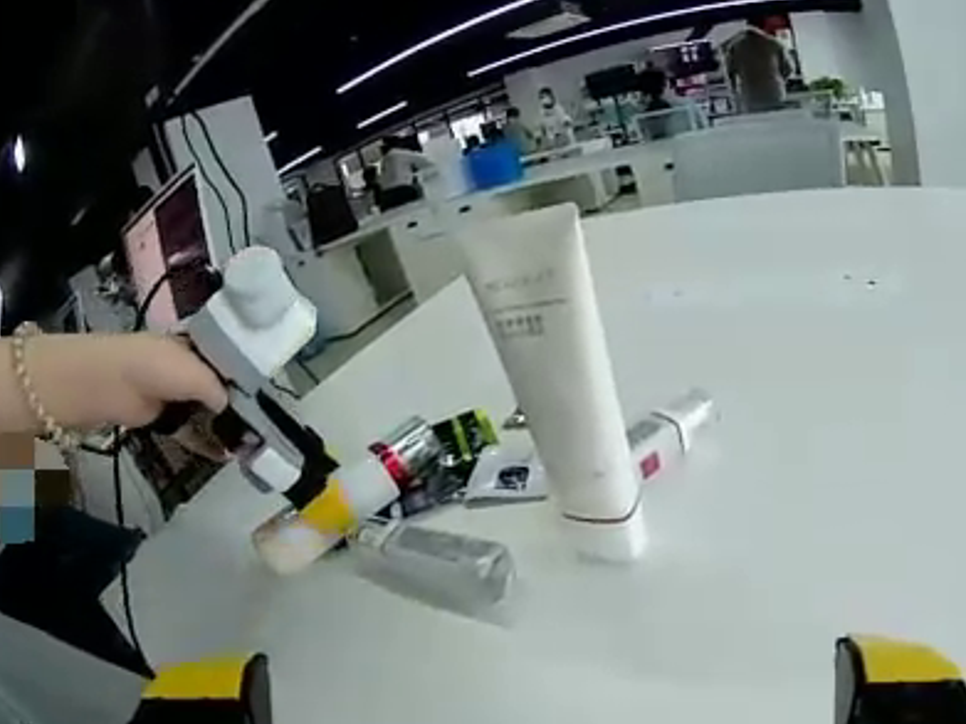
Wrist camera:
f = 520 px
1. Along the viewing direction, how far away is the white tube seen at x=532, y=277?
20.7 cm
2. What width must the gripper clear to close on the white tube seen at x=532, y=277?
4.4 cm
